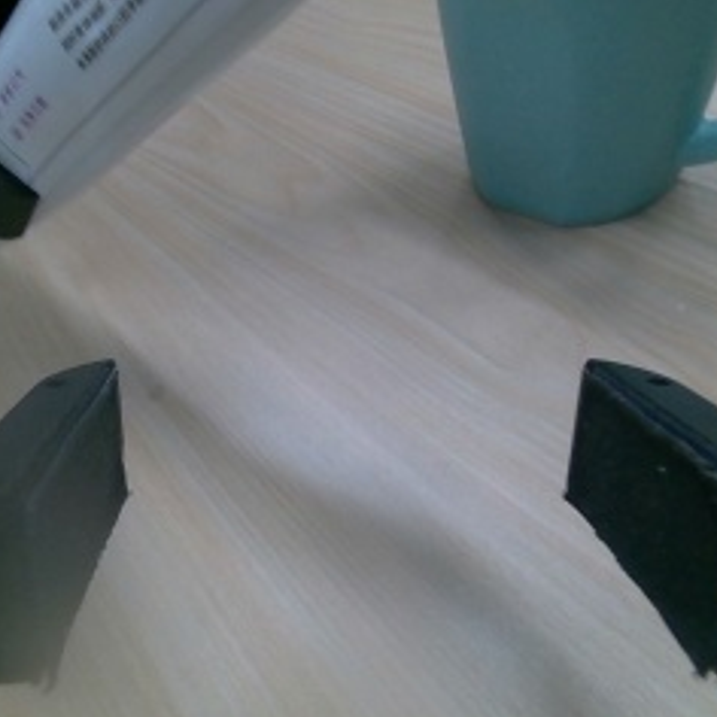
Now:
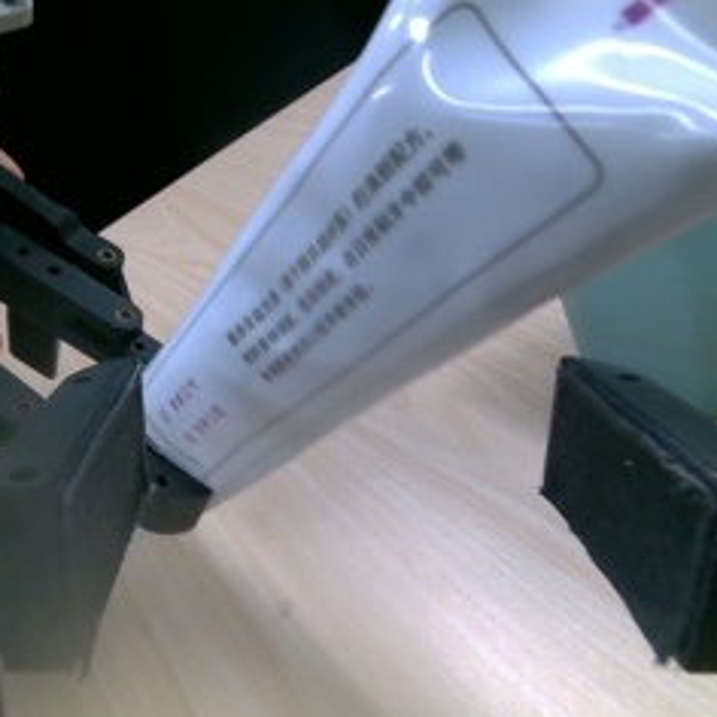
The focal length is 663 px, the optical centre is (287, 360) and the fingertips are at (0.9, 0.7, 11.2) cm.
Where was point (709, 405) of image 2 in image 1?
[581, 210]
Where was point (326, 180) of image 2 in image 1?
out of view
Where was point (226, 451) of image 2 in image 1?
[51, 149]
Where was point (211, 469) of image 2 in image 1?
[37, 170]
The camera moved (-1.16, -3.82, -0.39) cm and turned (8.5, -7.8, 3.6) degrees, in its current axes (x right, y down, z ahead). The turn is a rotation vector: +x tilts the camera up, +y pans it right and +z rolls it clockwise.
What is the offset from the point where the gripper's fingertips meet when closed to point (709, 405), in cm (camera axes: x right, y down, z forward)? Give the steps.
Match in image 1: (581, 210)
Lens distortion: small
Without the rotation = (581, 210) rotated by (-8.5, 7.8, -3.6) degrees = (680, 282)
Disparity in y = 282 - 405 = -123 px
Pixels from centre = 282 - 360 = -78 px
Depth = (focal length × move down - pixels from centre × move ahead) / disparity = (663 × (-3.82) - (-78) × (-0.39)) / (-123) = (-2532.66 - 30.42) / (-123) = -2563.08 / (-123) = 20.8 cm
Right of the camera ≈ 13.4 cm
Down from the camera ≈ 1.4 cm
Offset = (right, down, depth) - fingertips = (13.4, 1.4, 20.8) - (0.9, 0.7, 11.2) = (12.5, 0.7, 9.6) cm
If I closed now, would that point be between the fingertips? no
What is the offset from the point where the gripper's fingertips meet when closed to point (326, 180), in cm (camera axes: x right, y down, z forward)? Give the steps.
Match in image 1: out of view, so can't triangulate
Depth ≈ 9.4 cm
Right of the camera = (x - centre x) × depth / focal length = (326 - 287) × 9.4 / 663 = 0.6 cm
Down from the camera = (y - centre y) × depth / focal length = (180 - 360) × 9.4 / 663 = -2.6 cm
Offset = (right, down, depth) - fingertips = (0.6, -2.6, 9.4) - (0.9, 0.7, 11.2) = (-0.3, -3.3, -1.8) cm
If I closed now, would that point be between the fingertips? no
